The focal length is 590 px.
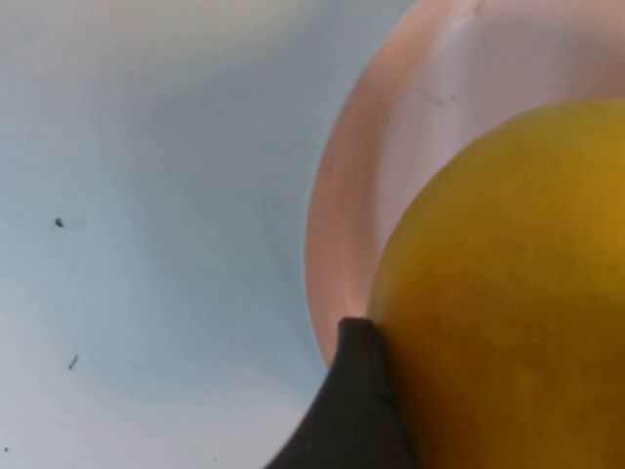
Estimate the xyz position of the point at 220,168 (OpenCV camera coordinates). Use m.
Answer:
(-0.026, -0.021, 0.171)

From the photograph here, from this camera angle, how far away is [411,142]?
0.160 metres

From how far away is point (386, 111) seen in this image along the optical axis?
0.516ft

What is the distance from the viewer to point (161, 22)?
0.521 ft

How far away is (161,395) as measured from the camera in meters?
0.201

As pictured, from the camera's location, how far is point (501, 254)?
90mm

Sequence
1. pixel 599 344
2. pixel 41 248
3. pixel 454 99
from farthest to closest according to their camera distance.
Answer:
pixel 41 248 > pixel 454 99 > pixel 599 344

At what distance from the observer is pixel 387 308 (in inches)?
4.08

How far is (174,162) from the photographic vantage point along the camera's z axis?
0.172m

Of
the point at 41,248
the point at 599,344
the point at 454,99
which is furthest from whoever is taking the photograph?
the point at 41,248

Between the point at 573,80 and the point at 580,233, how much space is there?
0.267 ft

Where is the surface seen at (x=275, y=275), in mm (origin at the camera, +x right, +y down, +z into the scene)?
(-10, 10, 181)

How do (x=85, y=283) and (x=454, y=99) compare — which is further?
(x=85, y=283)

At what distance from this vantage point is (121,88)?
0.545 ft

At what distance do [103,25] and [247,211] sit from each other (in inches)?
2.50

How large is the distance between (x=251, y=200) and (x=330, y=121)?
33mm

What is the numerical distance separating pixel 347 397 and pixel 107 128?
0.398ft

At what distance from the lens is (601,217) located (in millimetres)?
85

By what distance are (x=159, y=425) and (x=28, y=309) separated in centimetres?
5.9

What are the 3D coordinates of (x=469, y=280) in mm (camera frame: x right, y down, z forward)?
(25, 6, 91)

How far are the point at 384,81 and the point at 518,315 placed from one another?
87mm

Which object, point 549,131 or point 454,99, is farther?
point 454,99

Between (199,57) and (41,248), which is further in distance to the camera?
(41,248)
